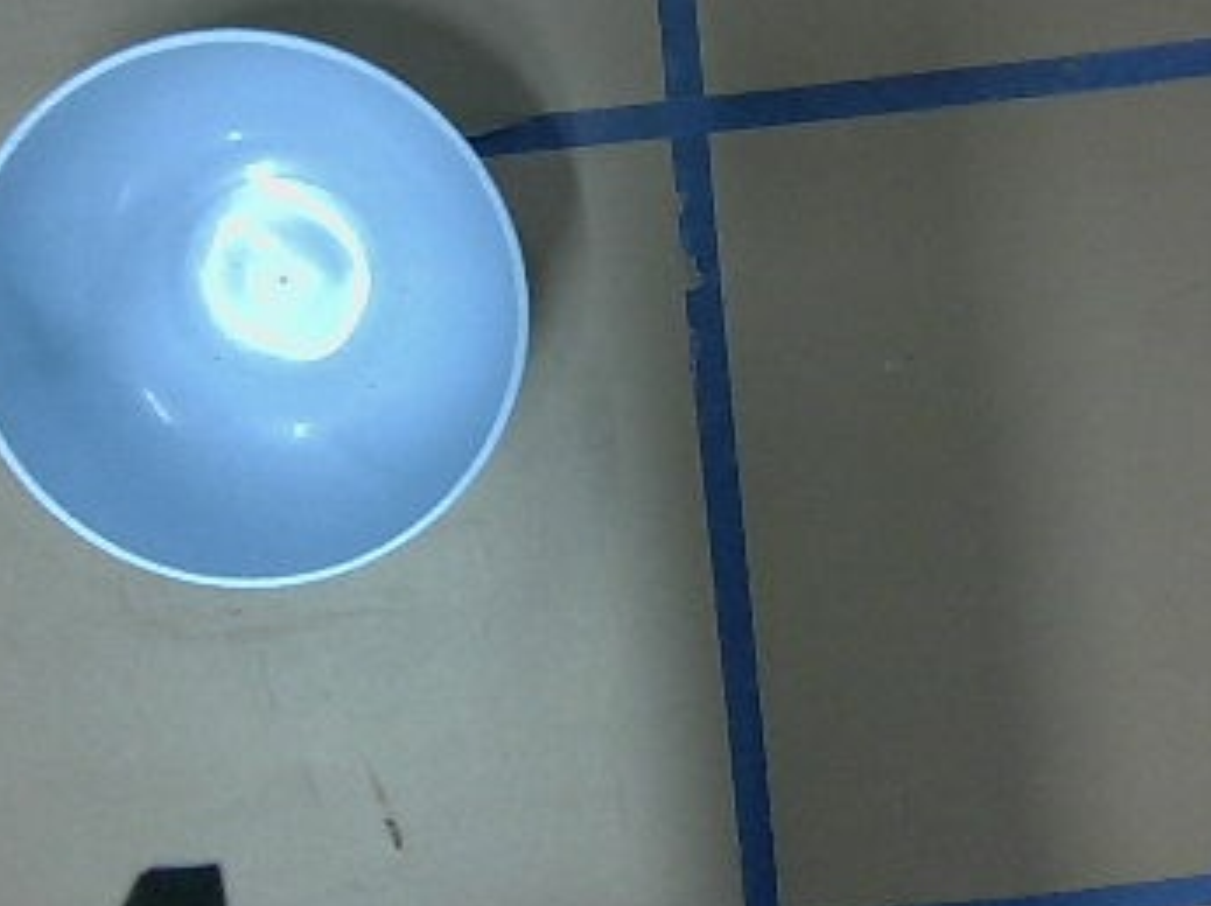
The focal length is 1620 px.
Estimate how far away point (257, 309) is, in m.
0.44
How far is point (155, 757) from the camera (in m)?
0.46
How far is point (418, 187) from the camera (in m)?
0.41
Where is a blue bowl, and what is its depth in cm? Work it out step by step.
Position in the image: (246, 306)
Endpoints: (241, 29), (241, 585)
Size in the image = 585 − 29 = 556 px
Real size ≈ 13.5 cm
Depth = focal length × real size / size in the image = 1620 × 13.5 / 556 = 39.3 cm
